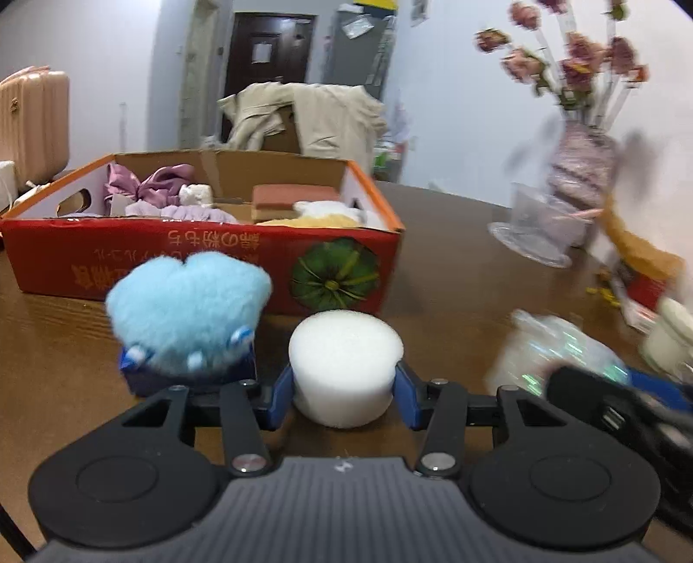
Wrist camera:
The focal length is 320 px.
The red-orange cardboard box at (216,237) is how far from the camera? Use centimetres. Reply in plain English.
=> About 17.4 cm from the camera.
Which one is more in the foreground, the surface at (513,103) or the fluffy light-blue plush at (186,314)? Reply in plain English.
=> Going with the fluffy light-blue plush at (186,314).
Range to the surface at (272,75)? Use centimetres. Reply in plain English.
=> The surface at (272,75) sits about 371.1 cm away.
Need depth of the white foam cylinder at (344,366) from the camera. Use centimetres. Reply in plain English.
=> It's about 13.8 cm away.
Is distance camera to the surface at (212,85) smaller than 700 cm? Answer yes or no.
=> yes
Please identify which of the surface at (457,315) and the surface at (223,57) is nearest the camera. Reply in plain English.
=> I'd say the surface at (457,315).
